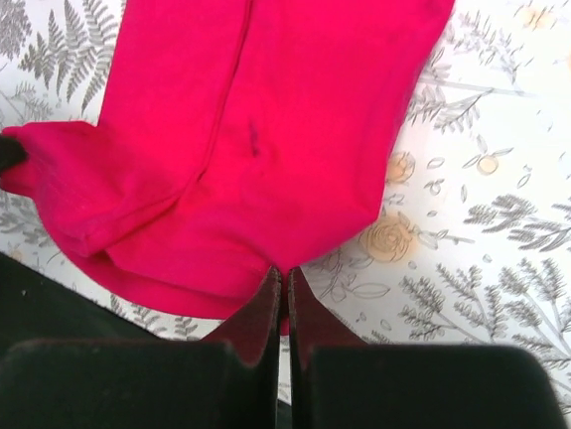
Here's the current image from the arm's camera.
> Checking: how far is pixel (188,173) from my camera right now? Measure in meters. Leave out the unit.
0.251
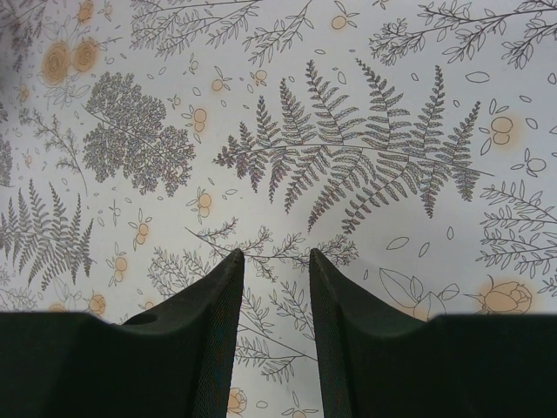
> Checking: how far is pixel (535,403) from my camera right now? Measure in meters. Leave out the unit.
0.029
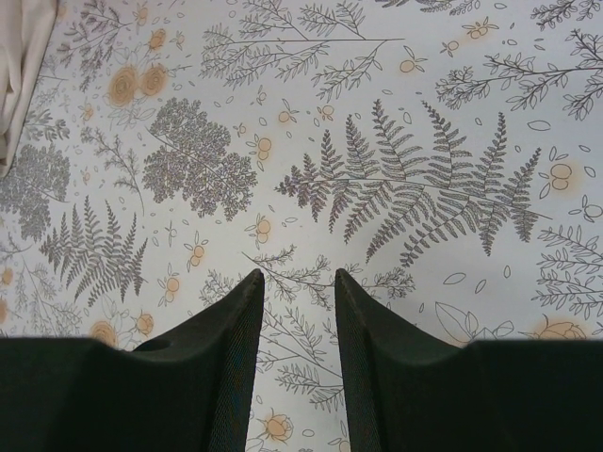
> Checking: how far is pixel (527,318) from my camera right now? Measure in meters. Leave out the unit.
0.186
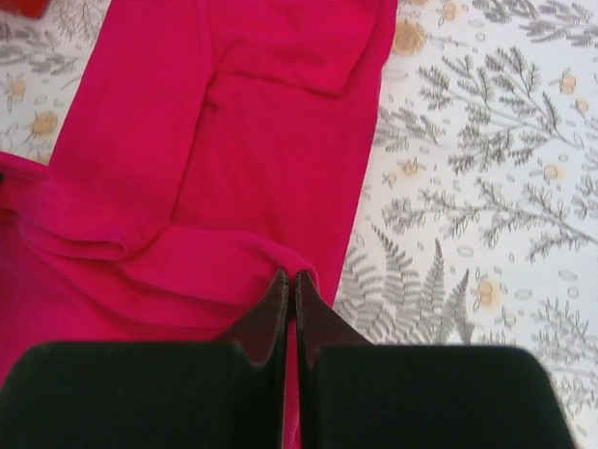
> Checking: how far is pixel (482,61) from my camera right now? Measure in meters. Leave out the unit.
0.273
